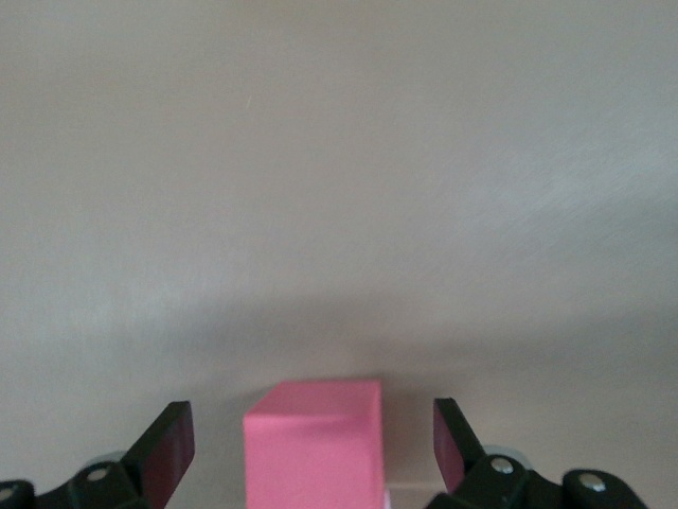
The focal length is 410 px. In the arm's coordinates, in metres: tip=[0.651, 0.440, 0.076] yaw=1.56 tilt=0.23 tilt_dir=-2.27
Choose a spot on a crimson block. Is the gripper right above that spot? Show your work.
Crimson block: at (315, 443)
Spot straight below the gripper: (344, 363)
Gap right in the image ≈ -0.004 m
Gap up in the image ≈ -0.021 m
Image right, in the arm's axes = (cos(yaw), sin(yaw)) = (cos(1.56), sin(1.56)) = (0.011, 1.000)
Image up, in the arm's axes = (-sin(yaw), cos(yaw)) = (-1.000, 0.011)
Move = gap right × image right + gap up × image up = -0.004 × (0.011, 1.000) + (-0.021) × (-1.000, 0.011) = (0.021, -0.004) m
Target = tip + move = (0.651, 0.440) + (0.021, -0.004) = (0.672, 0.436) m
Length of the move = √(0.021² + (-0.004)²) = 0.021 m
Lined up (within 0.02 m)? 0.021 ≥ 0.02, so no
